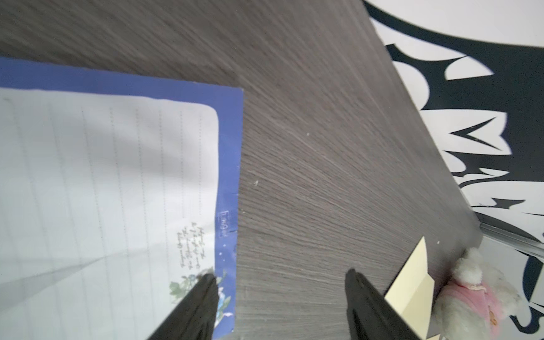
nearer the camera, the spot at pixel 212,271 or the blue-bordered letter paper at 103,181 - The blue-bordered letter paper at 103,181
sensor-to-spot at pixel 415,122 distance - 26.4 cm
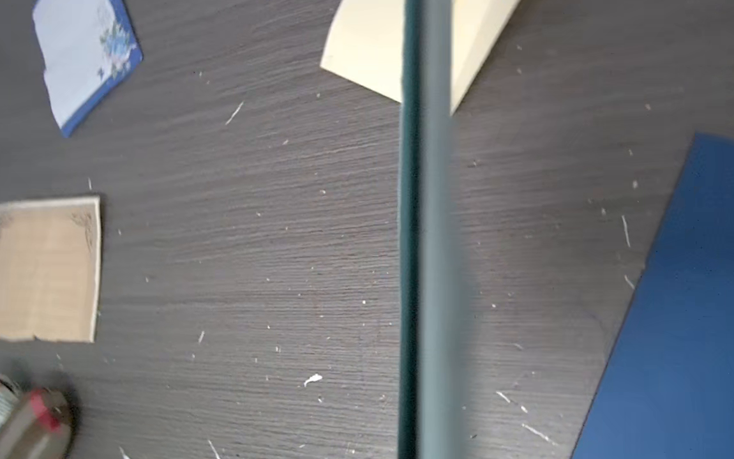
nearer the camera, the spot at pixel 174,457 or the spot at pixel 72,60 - The spot at pixel 174,457
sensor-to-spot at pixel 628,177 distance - 21.6 cm
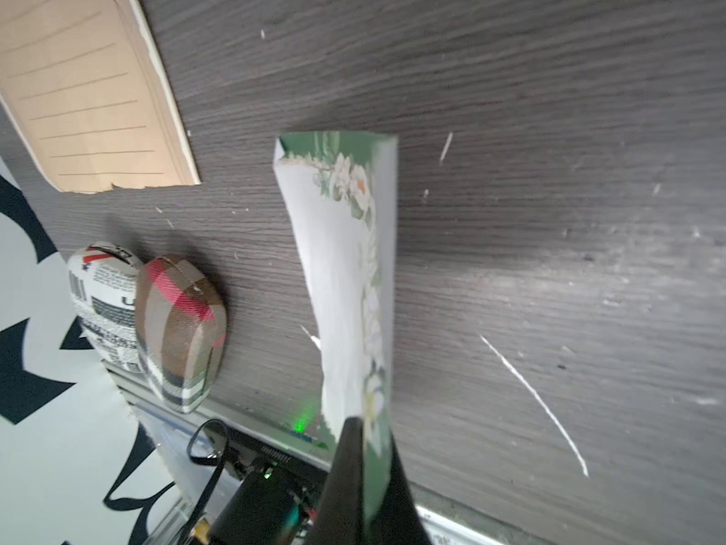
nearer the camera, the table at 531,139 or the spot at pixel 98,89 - The table at 531,139
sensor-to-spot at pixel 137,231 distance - 20.4 cm
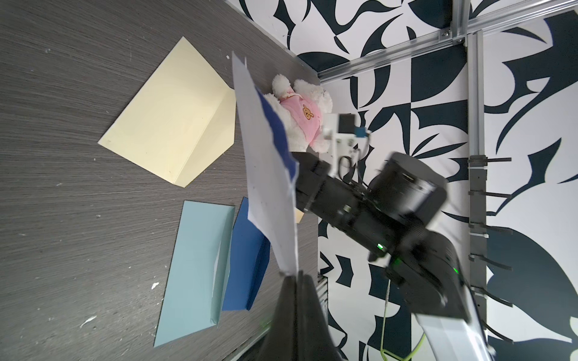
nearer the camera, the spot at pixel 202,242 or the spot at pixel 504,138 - The spot at pixel 202,242
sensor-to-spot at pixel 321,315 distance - 7.0 cm
